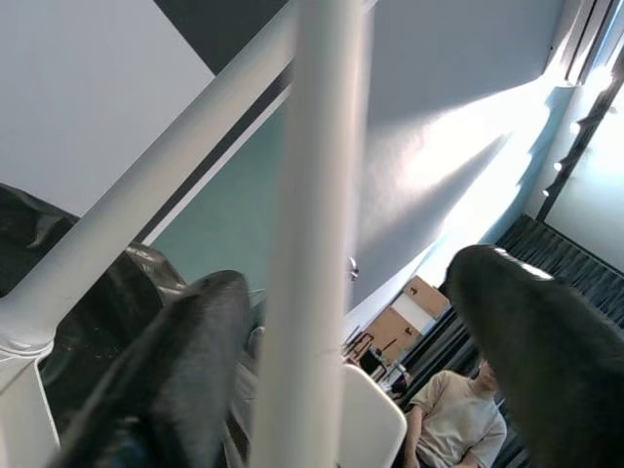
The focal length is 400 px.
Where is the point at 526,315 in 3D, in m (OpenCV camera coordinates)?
(0.039, 0.015, 0.074)

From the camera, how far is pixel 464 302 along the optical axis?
3.70 inches

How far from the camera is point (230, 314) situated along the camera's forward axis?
0.276ft

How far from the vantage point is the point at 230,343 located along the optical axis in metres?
0.082

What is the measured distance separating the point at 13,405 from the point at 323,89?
0.914ft

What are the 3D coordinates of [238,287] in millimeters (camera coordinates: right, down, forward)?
(-18, 13, 92)

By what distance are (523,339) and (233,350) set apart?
5.7cm

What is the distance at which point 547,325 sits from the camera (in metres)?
0.069

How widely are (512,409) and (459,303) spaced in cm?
2.8

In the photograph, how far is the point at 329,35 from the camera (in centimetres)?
9.7

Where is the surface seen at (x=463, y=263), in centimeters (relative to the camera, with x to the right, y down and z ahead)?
(3.6, 0.7, 9.6)

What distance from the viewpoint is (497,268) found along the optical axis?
8.6 centimetres

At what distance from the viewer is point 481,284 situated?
0.089 m

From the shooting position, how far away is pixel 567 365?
0.064m

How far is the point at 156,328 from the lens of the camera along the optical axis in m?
0.071
